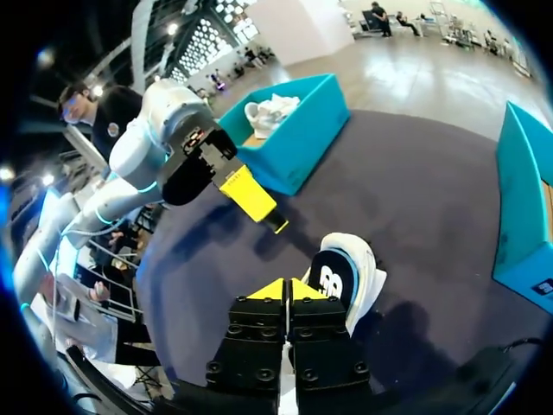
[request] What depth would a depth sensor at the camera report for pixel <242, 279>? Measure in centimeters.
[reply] 33.7 centimetres
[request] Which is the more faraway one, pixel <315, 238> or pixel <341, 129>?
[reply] pixel <341, 129>
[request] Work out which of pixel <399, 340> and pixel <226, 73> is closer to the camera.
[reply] pixel <399, 340>
